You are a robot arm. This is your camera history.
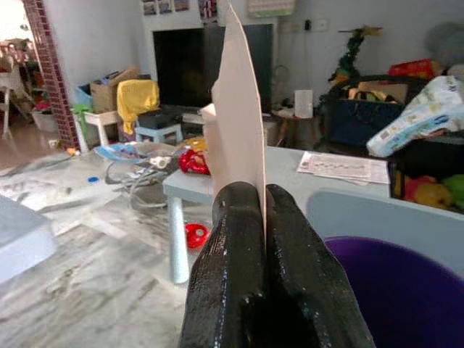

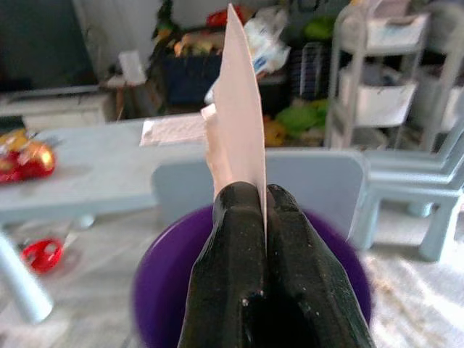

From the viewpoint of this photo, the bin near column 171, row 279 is 0.4 meters away.
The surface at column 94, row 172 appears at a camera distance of 0.8 meters.
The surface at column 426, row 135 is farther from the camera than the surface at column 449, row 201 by 0.3 meters.
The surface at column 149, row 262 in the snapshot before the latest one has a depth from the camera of 1.3 meters.
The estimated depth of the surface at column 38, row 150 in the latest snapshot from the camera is 0.8 meters.
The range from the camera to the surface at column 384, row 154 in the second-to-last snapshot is 1.3 meters.
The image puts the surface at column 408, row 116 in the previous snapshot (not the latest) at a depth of 1.2 meters.
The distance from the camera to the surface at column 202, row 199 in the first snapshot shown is 0.9 meters.
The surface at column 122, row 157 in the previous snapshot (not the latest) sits 1.6 meters from the camera.
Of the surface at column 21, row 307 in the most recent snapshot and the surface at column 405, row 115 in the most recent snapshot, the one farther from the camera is the surface at column 405, row 115 in the most recent snapshot.
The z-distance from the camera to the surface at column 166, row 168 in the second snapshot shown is 0.5 meters.
